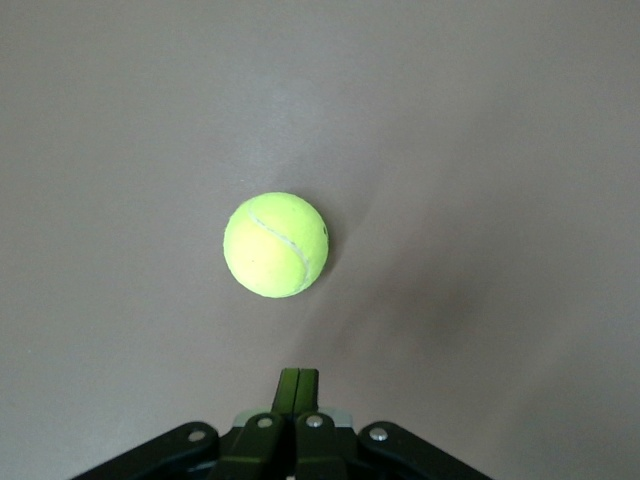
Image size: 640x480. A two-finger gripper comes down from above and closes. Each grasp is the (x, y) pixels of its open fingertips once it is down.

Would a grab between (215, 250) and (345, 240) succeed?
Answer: Yes

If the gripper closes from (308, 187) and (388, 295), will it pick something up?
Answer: No

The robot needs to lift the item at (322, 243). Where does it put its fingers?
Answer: [[241, 186], [316, 298]]

